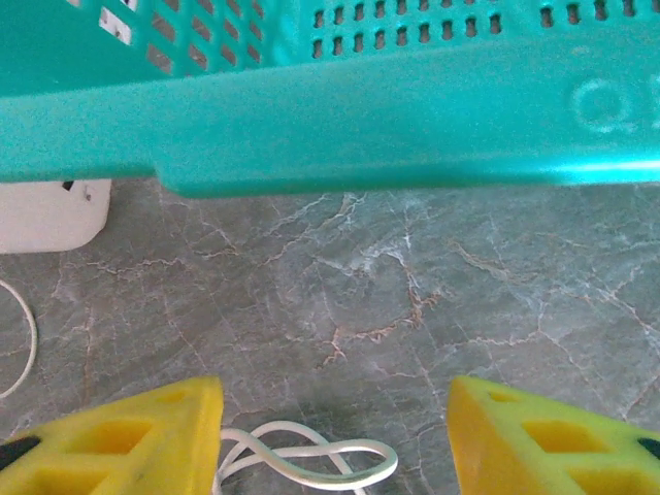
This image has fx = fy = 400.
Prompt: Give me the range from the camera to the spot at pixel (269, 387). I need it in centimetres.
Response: 14.7 centimetres.

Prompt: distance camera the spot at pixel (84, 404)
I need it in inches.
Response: 6.4 inches.

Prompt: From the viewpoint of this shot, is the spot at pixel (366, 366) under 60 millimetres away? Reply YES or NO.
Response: NO.

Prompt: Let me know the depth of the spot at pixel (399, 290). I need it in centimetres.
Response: 14.4 centimetres.

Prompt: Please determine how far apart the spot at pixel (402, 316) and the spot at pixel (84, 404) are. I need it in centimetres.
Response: 13.4 centimetres.

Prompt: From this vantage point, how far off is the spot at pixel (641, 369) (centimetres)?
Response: 12.2 centimetres.

